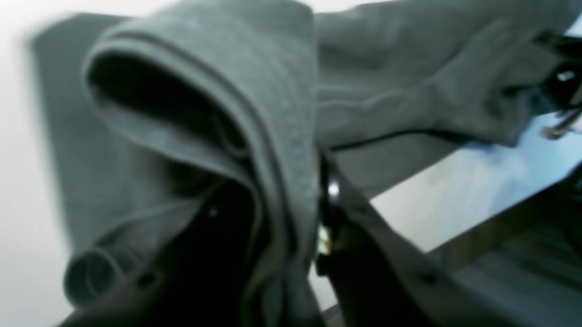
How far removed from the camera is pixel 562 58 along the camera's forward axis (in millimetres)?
275

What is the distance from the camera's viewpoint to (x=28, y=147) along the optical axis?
0.174 m

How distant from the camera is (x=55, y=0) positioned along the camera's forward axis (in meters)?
0.173

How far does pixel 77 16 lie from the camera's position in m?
0.177

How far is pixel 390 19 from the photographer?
261 mm

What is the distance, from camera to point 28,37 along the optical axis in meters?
0.170

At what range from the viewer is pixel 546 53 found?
27.9 cm

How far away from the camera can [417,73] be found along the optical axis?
10.89 inches

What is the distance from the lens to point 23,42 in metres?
0.169
